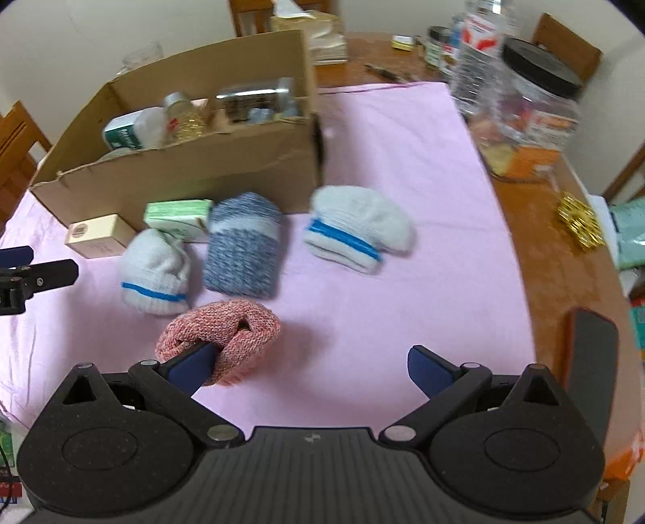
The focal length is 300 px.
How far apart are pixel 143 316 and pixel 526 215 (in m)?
0.38

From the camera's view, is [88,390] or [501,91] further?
[501,91]

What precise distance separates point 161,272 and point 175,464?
0.614ft

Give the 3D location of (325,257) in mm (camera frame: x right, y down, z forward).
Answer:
(10, -15, 235)

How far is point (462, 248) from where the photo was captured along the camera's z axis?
236mm

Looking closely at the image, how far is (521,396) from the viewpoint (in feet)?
0.21

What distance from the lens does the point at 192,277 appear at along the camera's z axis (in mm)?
243

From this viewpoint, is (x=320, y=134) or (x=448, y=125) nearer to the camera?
(x=320, y=134)

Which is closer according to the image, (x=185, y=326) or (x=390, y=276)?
(x=185, y=326)

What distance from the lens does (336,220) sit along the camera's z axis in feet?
0.72

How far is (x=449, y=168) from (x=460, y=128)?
0.270 ft

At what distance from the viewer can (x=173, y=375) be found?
3.65 inches

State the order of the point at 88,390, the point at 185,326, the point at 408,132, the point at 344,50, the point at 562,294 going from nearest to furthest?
1. the point at 88,390
2. the point at 185,326
3. the point at 562,294
4. the point at 408,132
5. the point at 344,50

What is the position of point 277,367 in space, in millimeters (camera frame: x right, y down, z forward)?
(-25, 65, 205)

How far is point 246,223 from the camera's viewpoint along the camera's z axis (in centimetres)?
21.0

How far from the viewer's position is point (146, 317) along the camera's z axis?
0.752 ft

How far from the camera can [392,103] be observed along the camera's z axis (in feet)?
1.10

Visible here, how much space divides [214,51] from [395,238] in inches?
12.40

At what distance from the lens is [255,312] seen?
143 millimetres

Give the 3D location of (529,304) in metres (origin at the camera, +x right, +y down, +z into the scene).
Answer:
(0.187, 0.024, 0.209)

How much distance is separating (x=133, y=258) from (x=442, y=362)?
8.91 inches

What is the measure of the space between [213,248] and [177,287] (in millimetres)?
43

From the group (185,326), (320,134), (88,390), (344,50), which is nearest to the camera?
(88,390)
